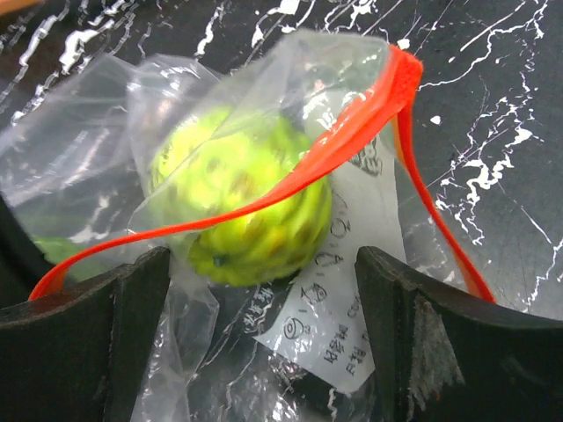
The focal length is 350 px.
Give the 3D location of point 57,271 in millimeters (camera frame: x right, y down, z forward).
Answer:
(-83, 21, 126)

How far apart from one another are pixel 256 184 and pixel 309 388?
10.0 cm

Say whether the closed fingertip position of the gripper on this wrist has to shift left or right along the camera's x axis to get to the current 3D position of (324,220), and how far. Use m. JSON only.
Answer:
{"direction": "right", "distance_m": 0.025}

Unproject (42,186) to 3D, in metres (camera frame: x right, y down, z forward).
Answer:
(-0.176, -0.020, 0.252)

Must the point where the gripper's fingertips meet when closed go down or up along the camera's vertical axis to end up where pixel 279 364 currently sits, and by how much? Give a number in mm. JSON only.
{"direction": "down", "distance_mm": 54}

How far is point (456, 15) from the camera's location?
177 mm

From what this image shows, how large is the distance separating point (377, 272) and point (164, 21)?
239 millimetres

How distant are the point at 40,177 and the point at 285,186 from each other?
23.5 centimetres

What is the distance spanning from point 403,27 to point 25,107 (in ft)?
0.969

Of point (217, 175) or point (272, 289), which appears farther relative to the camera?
point (272, 289)

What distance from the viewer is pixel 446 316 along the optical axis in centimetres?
7.5

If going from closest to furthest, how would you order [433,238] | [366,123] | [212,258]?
[366,123] → [212,258] → [433,238]

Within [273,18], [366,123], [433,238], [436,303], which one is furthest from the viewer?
[273,18]

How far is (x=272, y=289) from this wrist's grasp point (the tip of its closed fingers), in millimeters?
32

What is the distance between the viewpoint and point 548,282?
136 millimetres

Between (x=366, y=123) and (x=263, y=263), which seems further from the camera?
(x=263, y=263)

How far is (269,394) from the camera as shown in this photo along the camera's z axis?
0.162 meters

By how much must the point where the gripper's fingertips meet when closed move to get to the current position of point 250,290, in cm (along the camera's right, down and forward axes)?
(-0.8, 2.2, 2.8)

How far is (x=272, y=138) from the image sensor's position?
123 millimetres

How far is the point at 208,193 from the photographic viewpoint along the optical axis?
0.383 ft

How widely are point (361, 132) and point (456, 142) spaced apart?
79 millimetres

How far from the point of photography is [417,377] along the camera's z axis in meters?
0.089

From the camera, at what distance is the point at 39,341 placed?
6.5 cm

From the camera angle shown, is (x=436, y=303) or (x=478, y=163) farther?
(x=478, y=163)

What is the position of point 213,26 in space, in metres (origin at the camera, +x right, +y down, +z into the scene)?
(-0.047, -0.127, 0.233)

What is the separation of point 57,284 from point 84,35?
0.803ft

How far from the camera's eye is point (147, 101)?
0.763ft
